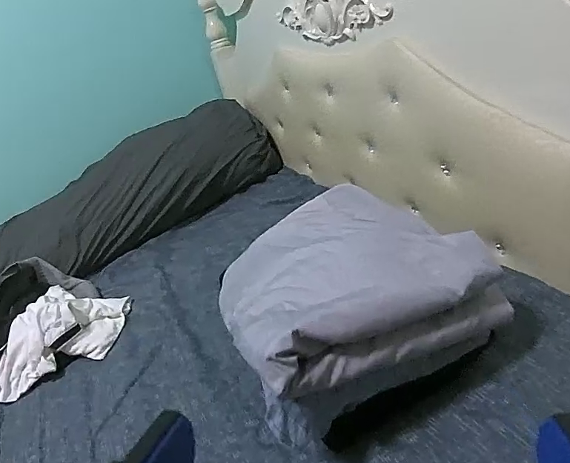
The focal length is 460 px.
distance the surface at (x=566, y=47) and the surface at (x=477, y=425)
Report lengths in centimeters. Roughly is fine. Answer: 39cm
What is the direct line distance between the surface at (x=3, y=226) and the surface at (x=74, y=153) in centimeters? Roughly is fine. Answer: 31cm
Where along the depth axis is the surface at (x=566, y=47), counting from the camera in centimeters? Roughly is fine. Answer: 36cm
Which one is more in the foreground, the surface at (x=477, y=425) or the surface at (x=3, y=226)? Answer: The surface at (x=477, y=425)
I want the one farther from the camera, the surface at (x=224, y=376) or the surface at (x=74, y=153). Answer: The surface at (x=74, y=153)
